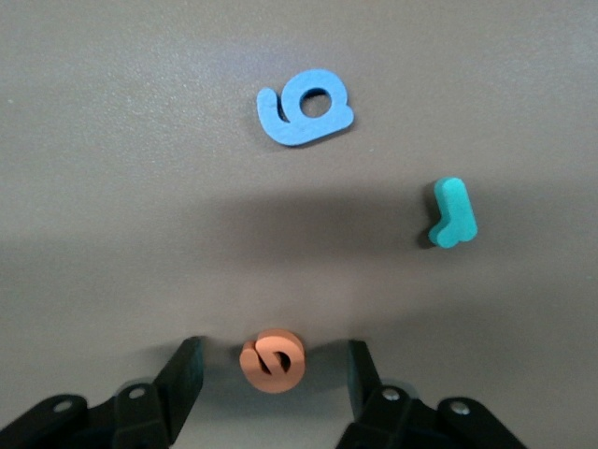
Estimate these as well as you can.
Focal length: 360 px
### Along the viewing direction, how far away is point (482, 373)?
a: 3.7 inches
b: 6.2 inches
b

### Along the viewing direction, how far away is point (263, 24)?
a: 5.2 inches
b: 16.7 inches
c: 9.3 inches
a

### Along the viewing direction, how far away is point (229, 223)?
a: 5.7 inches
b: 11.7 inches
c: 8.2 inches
a

